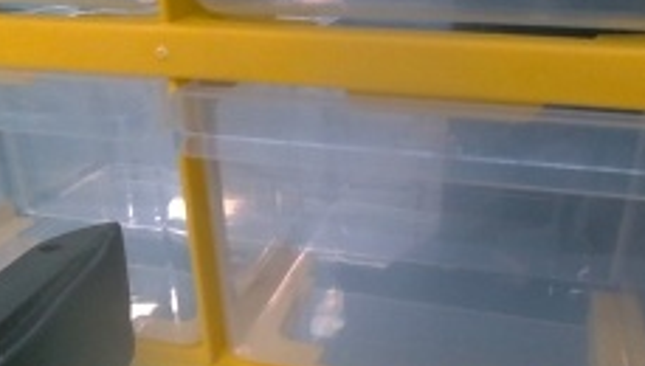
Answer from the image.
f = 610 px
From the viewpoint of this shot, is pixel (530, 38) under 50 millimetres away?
No.
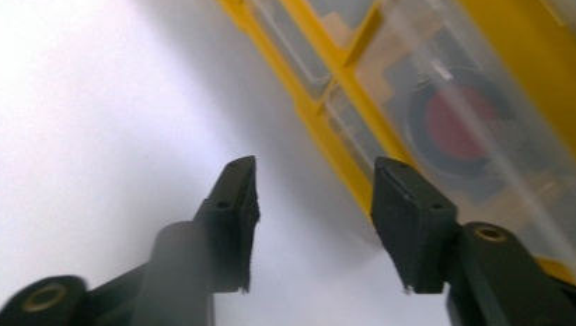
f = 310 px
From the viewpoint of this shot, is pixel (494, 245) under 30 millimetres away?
No.
